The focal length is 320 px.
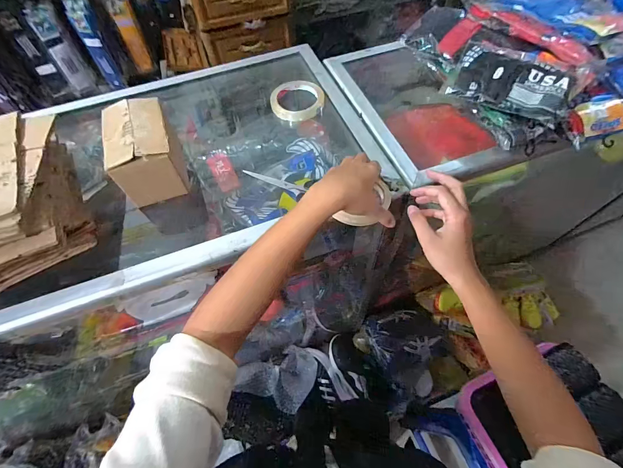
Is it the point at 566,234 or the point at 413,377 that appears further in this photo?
the point at 566,234

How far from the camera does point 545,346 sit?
0.78 metres

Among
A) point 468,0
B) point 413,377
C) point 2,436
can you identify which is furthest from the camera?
point 413,377

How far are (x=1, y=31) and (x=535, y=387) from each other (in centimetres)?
216.5

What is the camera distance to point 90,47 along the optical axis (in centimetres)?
147.9

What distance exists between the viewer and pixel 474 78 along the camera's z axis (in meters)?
0.51

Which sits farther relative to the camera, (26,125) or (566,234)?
(566,234)

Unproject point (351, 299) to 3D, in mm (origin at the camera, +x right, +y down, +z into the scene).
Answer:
(138, 228, 1095)

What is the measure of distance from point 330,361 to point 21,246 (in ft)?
2.87

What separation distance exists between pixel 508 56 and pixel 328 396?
978 millimetres

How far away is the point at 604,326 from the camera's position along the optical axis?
1525 millimetres

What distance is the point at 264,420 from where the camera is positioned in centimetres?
85.5

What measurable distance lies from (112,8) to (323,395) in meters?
1.88

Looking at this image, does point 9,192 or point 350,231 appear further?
point 350,231

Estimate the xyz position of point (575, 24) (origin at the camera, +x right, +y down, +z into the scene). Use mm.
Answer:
(428, -340, 511)

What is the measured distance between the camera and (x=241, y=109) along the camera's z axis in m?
0.72

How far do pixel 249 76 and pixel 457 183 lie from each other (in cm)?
52.0

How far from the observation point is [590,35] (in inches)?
19.25

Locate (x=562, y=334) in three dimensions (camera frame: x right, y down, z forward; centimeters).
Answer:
(130.2, 52.1, 163.4)

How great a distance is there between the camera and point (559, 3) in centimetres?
54.4

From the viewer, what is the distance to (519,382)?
0.35 m

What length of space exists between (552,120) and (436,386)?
921 mm

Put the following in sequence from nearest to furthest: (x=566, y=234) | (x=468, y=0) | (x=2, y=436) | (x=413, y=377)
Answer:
(x=468, y=0)
(x=2, y=436)
(x=413, y=377)
(x=566, y=234)
